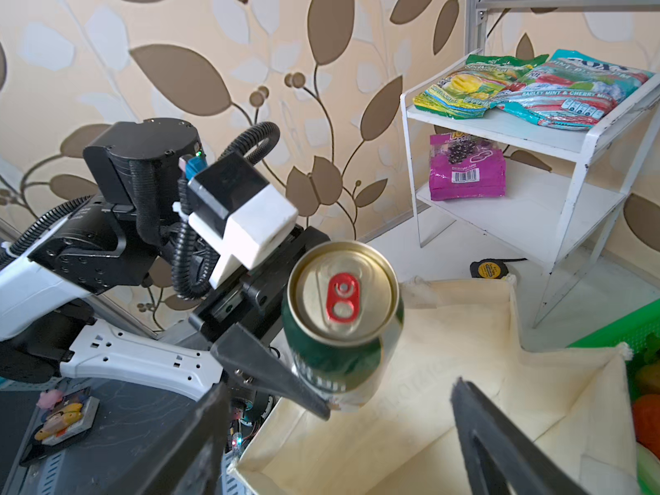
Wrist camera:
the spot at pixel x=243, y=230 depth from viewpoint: 127 mm.
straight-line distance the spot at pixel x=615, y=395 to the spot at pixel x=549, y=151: 244 mm.
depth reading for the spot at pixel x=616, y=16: 399 mm.
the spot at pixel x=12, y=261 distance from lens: 249 mm.
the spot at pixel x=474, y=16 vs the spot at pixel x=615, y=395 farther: The spot at pixel x=474, y=16.
